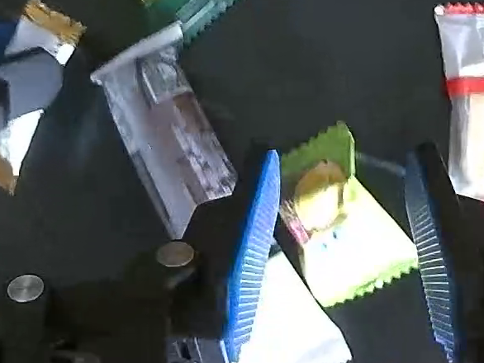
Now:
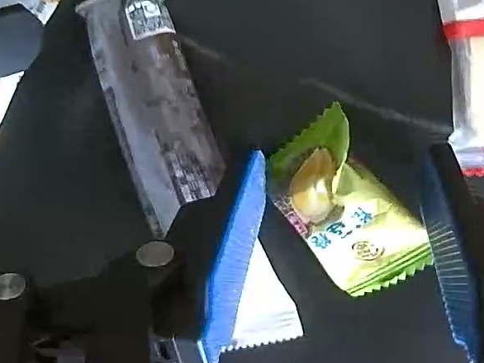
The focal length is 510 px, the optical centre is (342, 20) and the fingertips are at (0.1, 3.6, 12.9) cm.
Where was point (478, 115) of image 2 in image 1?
[473, 166]
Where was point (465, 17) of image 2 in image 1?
[467, 74]
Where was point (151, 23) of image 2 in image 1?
[169, 84]
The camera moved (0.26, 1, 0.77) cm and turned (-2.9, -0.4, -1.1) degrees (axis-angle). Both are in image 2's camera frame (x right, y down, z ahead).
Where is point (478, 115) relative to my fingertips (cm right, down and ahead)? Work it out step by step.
Same point in image 1: (473, 166)
Lens distortion: too large to triangulate
Depth ≈ 12.4 cm
Right of the camera = (x - centre x) · depth / focal length = (478 - 342) · 12.4 / 510 = 3.3 cm
Down from the camera = (y - centre y) · depth / focal length = (115 - 20) · 12.4 / 510 = 2.3 cm
Offset = (right, down, depth) - fingertips = (3.3, 2.3, 12.4) - (0.1, 3.6, 12.9) = (3.2, -1.3, -0.5) cm
Between the fingers? maybe
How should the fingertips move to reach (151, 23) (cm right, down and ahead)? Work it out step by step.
Same point in image 1: (169, 84)
Lens distortion: too large to triangulate
Depth ≈ 13.1 cm
Right of the camera ≈ -5.2 cm
Down from the camera ≈ 0.1 cm
Offset = (right, down, depth) - fingertips = (-5.2, 0.1, 13.1) - (0.1, 3.6, 12.9) = (-5.3, -3.5, 0.2) cm
Between the fingers? no
